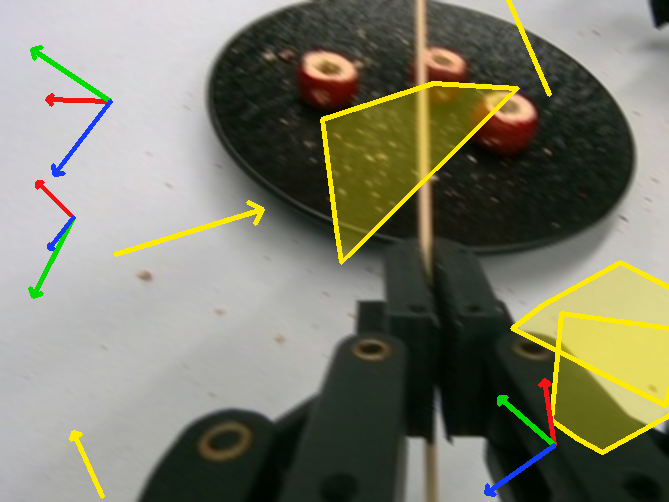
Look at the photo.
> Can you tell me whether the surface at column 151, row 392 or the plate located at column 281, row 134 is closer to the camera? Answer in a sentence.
I'd say the surface at column 151, row 392.
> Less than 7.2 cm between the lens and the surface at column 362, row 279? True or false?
false
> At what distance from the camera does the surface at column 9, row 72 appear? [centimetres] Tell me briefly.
Close to 24.7 cm.
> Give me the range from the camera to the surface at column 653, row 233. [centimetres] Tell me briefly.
Around 20.1 cm.
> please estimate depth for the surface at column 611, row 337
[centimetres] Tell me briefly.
Estimated at 16.5 cm.
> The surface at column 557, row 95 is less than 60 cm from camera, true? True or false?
true
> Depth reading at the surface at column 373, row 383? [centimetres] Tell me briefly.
Close to 6.3 cm.
